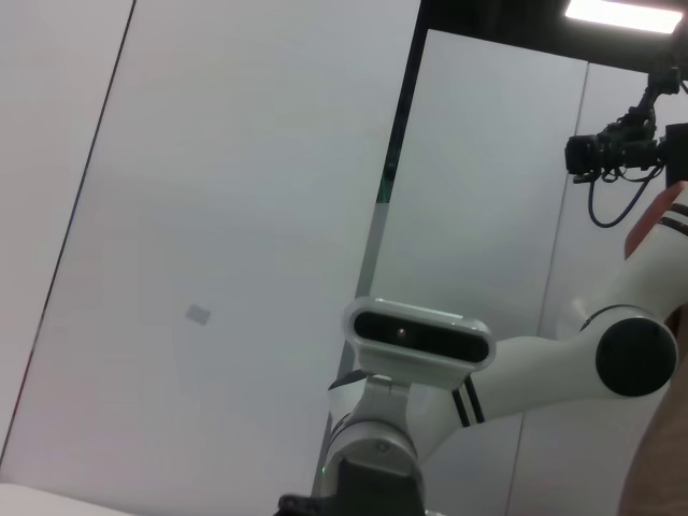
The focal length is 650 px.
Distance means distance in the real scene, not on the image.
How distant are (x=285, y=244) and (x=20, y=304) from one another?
0.349 meters

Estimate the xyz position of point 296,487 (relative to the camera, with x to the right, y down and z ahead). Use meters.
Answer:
(-0.055, 0.308, 0.892)

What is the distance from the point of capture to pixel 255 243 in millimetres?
924

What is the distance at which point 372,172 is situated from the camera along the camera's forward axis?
95.7 cm

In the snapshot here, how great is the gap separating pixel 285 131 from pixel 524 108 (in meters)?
0.374

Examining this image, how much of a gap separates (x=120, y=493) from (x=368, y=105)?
0.637 meters

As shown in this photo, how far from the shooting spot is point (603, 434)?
0.980 meters

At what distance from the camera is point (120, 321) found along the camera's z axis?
2.941 ft

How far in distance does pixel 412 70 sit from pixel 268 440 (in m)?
0.588

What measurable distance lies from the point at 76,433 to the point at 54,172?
346 mm

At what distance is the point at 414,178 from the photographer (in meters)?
0.984

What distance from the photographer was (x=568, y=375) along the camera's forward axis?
58.5cm

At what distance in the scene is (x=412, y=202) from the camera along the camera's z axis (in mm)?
980

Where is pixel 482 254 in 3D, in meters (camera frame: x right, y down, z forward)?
(0.218, -0.010, 0.984)

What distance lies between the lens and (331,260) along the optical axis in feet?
3.061

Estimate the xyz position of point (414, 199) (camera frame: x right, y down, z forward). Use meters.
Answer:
(0.116, -0.092, 0.981)

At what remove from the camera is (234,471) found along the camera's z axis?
0.887 m

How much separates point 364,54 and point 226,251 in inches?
14.02
